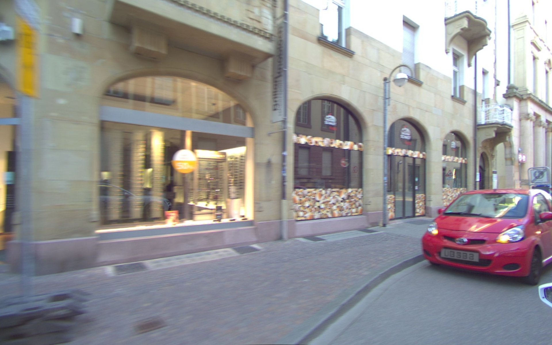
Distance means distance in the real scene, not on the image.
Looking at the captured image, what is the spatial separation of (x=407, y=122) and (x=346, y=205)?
5207 millimetres

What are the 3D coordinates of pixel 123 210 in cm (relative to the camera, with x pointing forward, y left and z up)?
(2032, 1111, -246)

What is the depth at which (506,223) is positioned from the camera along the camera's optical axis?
449cm

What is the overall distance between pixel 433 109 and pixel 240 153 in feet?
28.5

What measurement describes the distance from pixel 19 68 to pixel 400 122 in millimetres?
11944

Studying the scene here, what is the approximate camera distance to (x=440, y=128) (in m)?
12.1

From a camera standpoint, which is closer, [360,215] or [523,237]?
[523,237]

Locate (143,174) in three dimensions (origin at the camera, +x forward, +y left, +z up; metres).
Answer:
(24.07, 11.40, 0.02)

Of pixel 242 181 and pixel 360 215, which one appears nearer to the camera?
pixel 242 181

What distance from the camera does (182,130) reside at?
19.5 feet

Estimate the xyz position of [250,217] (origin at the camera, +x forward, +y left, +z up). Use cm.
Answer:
(666, 65, -98)

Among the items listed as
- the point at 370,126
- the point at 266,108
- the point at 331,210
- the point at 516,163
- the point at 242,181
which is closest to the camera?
the point at 266,108

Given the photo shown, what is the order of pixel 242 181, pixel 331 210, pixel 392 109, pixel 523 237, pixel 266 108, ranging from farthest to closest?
pixel 392 109 → pixel 331 210 → pixel 242 181 → pixel 266 108 → pixel 523 237

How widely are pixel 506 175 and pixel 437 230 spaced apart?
19133 millimetres

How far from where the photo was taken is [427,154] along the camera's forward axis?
11480 mm

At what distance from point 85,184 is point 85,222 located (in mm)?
594

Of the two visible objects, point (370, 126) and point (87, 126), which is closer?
point (87, 126)

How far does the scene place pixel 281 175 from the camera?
271 inches

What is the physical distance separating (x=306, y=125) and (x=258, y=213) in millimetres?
6782

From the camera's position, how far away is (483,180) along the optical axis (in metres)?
15.7

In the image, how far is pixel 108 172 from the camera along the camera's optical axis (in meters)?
5.26

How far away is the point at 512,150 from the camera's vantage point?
64.6 ft

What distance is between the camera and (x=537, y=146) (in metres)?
22.0
